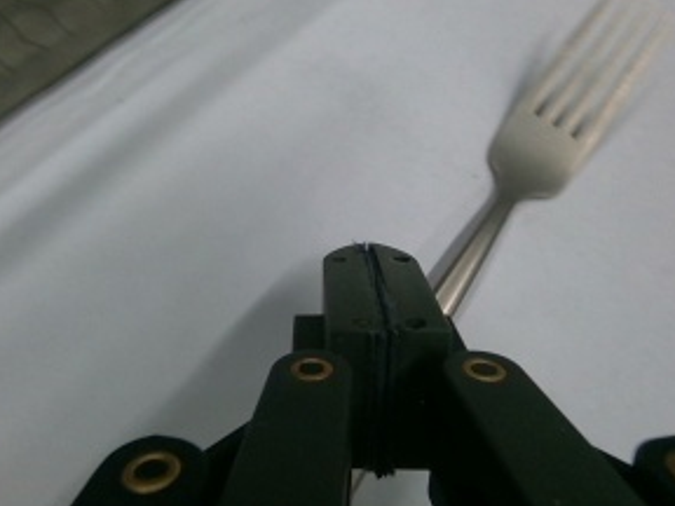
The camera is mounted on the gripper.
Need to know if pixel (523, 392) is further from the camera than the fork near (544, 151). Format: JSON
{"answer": false}
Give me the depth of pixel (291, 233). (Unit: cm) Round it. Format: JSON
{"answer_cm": 12}
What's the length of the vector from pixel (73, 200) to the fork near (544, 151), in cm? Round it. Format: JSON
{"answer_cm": 12}
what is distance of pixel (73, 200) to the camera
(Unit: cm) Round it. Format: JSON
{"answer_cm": 12}
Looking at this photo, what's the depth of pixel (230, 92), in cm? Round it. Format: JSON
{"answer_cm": 14}
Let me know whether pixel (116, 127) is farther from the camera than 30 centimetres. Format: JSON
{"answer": false}
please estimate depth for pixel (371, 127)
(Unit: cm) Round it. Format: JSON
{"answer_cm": 14}
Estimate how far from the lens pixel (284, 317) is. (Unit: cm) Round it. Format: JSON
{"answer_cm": 11}
